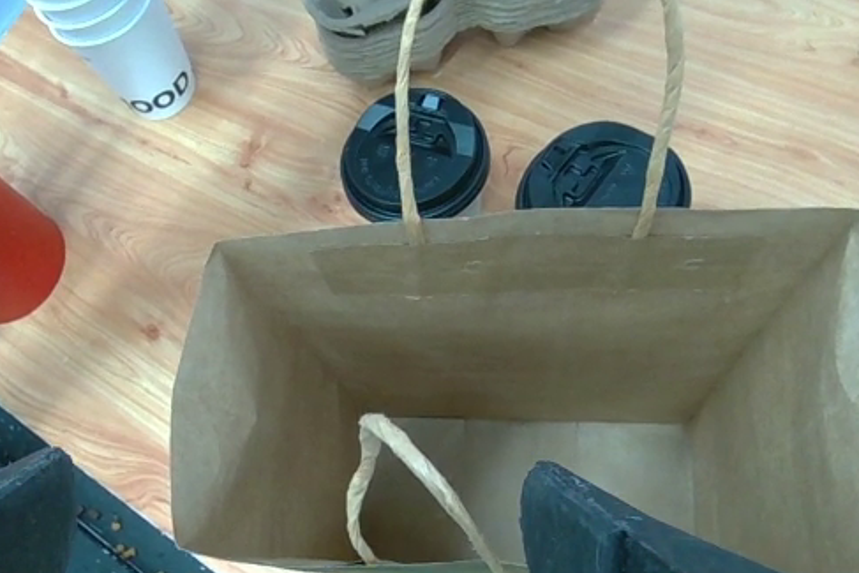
Looking down the gripper's axis, the fingertips are behind the bag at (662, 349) by 149 millimetres.
